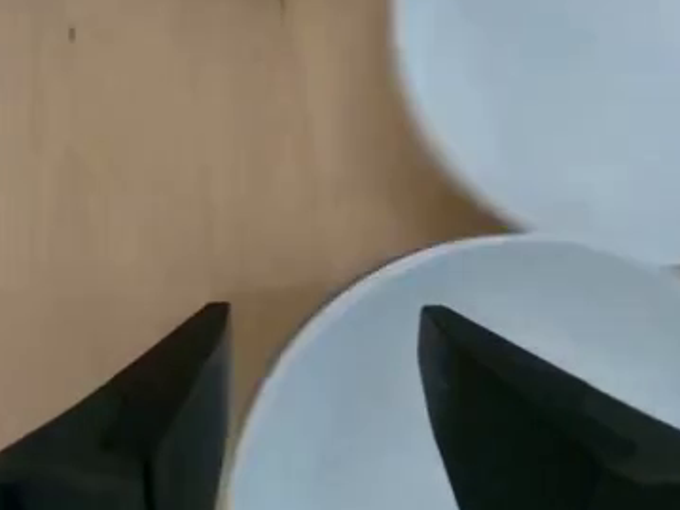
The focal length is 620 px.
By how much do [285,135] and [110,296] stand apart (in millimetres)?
93

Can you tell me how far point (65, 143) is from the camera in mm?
230

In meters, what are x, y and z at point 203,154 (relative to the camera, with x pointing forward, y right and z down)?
(0.237, -0.054, -0.040)

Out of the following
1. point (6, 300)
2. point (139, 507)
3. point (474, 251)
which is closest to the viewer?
point (139, 507)

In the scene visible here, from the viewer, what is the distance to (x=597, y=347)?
0.20 m

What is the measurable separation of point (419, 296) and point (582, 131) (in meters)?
0.10

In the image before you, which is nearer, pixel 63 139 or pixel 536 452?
pixel 536 452

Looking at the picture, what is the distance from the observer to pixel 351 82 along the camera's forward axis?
0.24m

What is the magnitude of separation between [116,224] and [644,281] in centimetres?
18.3

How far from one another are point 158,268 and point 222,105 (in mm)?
69

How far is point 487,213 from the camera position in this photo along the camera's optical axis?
0.821 feet

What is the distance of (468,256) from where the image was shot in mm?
187

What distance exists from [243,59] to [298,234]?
7.3 cm

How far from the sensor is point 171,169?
9.26 inches

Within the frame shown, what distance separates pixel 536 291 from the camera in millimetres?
195

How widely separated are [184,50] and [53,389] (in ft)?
0.47

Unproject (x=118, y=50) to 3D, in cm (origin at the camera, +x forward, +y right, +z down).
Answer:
(23.3, -8.8, -8.1)

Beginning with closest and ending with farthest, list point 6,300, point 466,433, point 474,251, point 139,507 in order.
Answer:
point 139,507, point 466,433, point 474,251, point 6,300

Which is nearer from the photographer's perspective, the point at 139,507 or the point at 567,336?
the point at 139,507

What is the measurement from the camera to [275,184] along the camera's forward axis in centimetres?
24.0

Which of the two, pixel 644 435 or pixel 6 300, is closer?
pixel 644 435

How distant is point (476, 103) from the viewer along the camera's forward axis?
0.767 ft

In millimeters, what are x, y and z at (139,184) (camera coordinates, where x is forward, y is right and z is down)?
(234, -79, -27)
